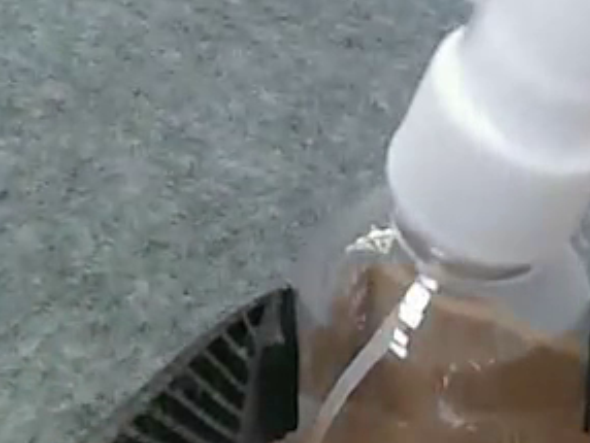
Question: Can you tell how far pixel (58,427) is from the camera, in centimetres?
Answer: approx. 27.3 cm

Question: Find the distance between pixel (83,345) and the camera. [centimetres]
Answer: approx. 29.0 cm

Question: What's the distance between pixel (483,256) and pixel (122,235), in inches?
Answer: approx. 8.7 in

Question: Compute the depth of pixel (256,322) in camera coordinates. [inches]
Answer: approx. 4.8 in

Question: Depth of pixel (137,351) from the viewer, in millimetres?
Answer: approx. 292 mm

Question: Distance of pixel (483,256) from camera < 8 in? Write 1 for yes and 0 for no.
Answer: 1

